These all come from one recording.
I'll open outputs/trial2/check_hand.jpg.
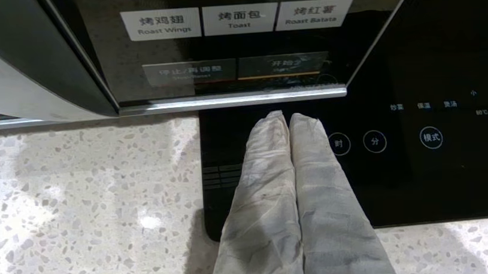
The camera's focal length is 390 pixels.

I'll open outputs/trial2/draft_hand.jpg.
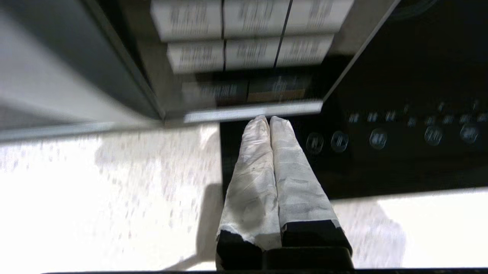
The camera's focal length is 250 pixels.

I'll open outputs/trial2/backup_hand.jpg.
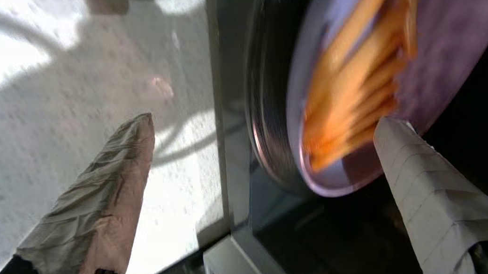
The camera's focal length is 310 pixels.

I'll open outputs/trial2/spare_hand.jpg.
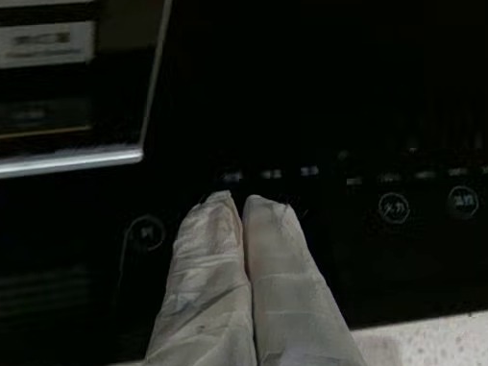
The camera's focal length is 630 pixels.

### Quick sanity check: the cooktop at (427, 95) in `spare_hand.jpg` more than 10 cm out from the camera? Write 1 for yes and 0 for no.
1

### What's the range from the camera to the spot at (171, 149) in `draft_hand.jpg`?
17.7 cm

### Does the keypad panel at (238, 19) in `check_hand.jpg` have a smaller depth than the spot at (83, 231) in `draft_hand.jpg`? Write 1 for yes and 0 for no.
1

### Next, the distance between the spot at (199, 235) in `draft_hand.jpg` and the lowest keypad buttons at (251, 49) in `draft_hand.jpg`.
12.1 cm

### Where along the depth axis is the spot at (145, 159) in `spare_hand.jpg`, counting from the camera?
21.7 cm

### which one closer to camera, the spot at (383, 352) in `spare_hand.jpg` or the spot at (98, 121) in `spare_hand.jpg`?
the spot at (98, 121) in `spare_hand.jpg`

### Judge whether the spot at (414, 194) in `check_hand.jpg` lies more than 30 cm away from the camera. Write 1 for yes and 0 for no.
0

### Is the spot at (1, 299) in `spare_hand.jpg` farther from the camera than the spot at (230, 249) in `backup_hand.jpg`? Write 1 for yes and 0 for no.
0

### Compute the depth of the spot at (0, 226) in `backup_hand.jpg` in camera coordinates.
17.1 cm

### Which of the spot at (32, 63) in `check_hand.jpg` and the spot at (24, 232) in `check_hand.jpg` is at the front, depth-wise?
the spot at (32, 63) in `check_hand.jpg`

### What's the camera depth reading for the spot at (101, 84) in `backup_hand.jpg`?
16.1 cm

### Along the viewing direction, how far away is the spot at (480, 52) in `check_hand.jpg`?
21.0 cm

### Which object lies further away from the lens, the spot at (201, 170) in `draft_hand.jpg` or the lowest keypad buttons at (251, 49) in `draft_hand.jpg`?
the spot at (201, 170) in `draft_hand.jpg`

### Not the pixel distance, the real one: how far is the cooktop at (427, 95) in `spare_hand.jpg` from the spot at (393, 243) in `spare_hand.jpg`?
6.7 cm

